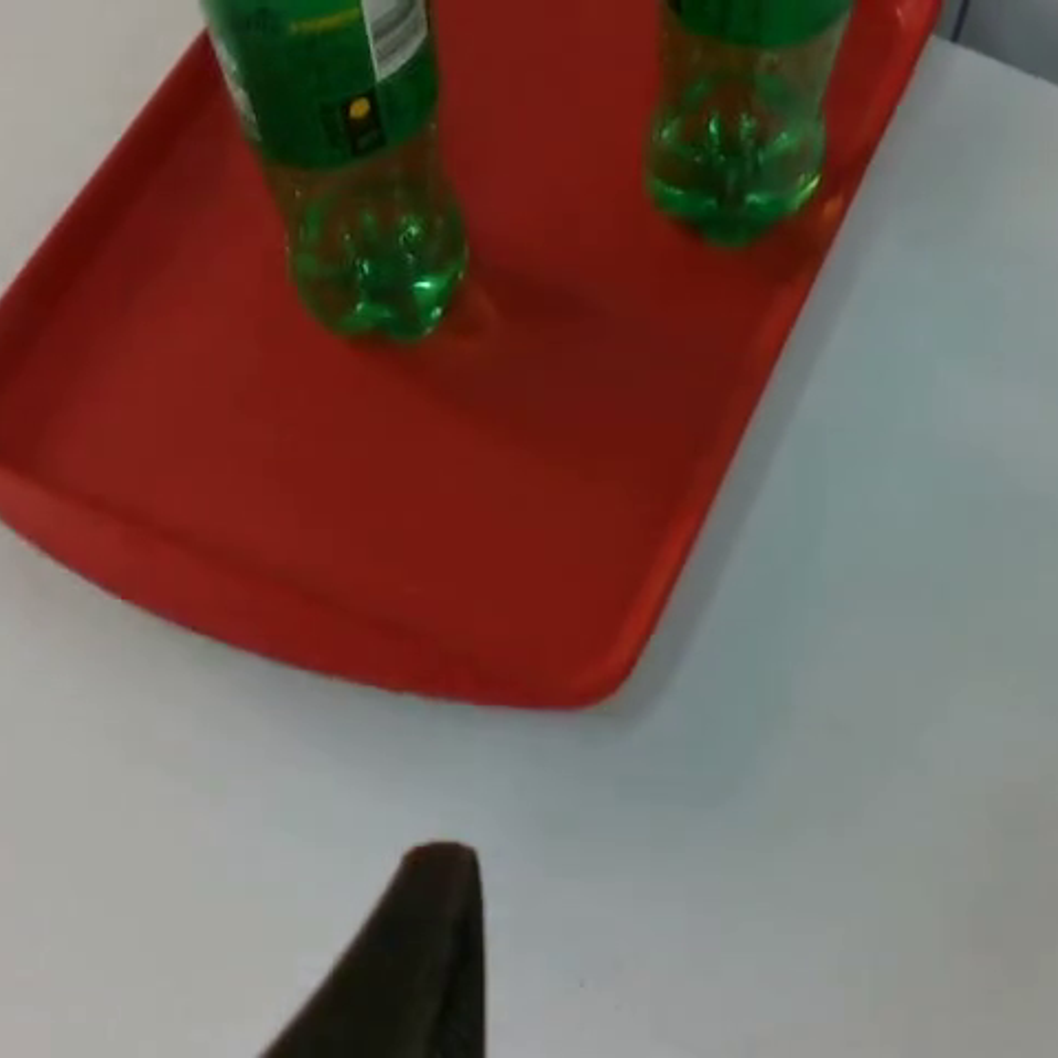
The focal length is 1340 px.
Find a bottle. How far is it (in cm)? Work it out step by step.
Pixel: (748, 65)
Edges: (657, 111), (822, 125)
Span in pixels = sqrt((822 - 657)^2 + (125 - 111)^2) = 166 px
Actual span: about 5.4 cm
Distance = focal length * actual span / span in pixels = 1340 * 5.4 / 166 = 43.6 cm
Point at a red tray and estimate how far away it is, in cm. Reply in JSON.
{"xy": [459, 516], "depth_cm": 44.0}
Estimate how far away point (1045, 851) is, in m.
0.388
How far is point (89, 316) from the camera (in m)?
0.480
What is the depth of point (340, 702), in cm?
41.7
